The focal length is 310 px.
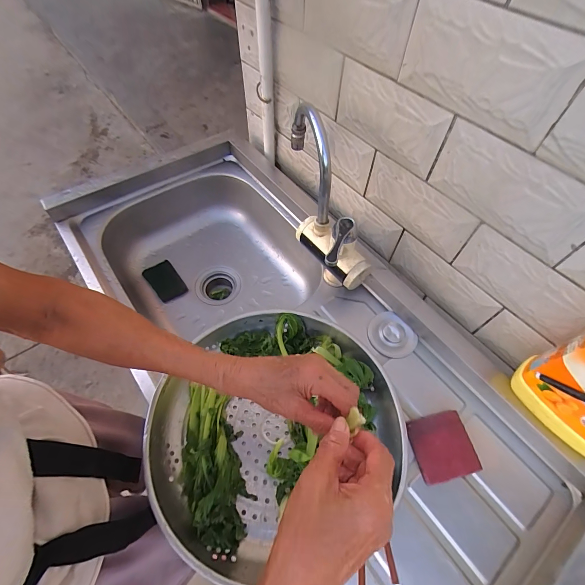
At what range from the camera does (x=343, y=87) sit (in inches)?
20.62

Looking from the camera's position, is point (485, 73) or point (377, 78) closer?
point (485, 73)

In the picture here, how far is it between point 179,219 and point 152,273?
0.16 metres

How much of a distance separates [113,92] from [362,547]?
2940 millimetres

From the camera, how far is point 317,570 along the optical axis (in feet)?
0.57

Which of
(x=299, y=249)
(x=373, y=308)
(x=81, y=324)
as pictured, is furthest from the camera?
(x=299, y=249)

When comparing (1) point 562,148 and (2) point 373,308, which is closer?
(1) point 562,148

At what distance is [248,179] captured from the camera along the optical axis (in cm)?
76.2

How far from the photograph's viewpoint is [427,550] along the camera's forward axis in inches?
15.65

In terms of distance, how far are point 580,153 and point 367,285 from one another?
33.1cm

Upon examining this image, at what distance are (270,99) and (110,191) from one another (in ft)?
1.30

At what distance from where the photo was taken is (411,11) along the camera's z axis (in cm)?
36.2

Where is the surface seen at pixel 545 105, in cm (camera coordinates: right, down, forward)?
(25.5, -18.8, 31.2)

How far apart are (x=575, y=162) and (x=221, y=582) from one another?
574 mm

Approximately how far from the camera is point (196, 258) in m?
0.80

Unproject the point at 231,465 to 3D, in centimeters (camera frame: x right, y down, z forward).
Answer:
(-8.0, 22.9, 41.1)

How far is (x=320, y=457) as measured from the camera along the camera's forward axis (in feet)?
0.71

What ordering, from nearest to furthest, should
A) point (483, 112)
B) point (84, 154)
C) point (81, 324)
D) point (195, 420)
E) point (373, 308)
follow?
point (81, 324) → point (483, 112) → point (195, 420) → point (373, 308) → point (84, 154)

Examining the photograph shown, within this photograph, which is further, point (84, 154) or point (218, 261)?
point (84, 154)

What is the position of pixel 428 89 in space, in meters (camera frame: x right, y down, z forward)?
(0.182, -0.272, 0.415)

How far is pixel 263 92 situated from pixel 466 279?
1.715ft

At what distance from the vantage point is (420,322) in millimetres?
546

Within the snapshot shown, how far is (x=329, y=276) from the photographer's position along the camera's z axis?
590 millimetres
